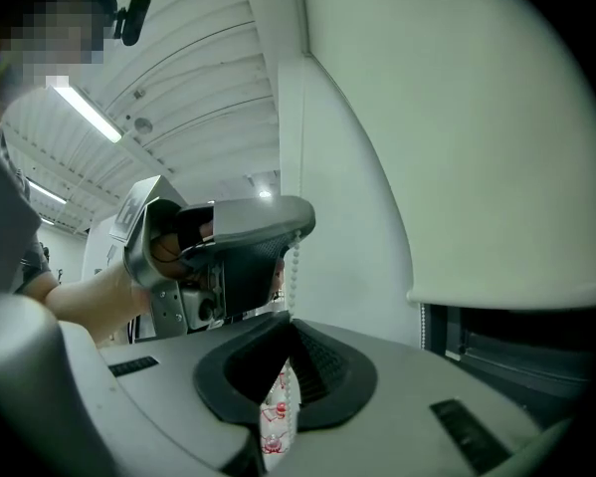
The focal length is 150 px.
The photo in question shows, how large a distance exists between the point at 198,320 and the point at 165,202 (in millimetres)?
93

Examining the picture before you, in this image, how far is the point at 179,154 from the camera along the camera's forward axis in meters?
1.48

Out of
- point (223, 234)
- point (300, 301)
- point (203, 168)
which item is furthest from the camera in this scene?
point (203, 168)

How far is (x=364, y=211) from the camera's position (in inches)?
10.85

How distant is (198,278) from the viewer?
114 mm

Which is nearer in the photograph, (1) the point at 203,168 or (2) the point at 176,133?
(2) the point at 176,133

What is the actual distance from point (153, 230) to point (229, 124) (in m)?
1.79

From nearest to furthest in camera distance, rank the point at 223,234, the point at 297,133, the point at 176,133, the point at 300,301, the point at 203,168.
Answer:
the point at 223,234
the point at 300,301
the point at 297,133
the point at 176,133
the point at 203,168

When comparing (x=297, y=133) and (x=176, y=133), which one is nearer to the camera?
(x=297, y=133)

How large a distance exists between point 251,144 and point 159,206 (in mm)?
1907

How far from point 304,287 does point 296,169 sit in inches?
9.47

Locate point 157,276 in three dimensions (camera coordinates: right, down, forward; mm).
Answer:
(-99, 26, 80)

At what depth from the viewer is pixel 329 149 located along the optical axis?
0.32 meters

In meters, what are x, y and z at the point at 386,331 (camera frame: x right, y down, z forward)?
(0.155, 0.158, 0.215)

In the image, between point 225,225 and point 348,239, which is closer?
point 225,225

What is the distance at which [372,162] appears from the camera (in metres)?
0.31

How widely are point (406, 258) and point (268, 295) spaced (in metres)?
0.26

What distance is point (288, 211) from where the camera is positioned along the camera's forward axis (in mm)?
108

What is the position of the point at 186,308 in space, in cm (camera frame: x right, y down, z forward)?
(-8.2, 5.1, 8.8)

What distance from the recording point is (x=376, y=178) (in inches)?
11.69

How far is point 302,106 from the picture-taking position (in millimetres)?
385

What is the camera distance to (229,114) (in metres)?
1.17

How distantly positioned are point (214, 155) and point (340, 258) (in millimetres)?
2101
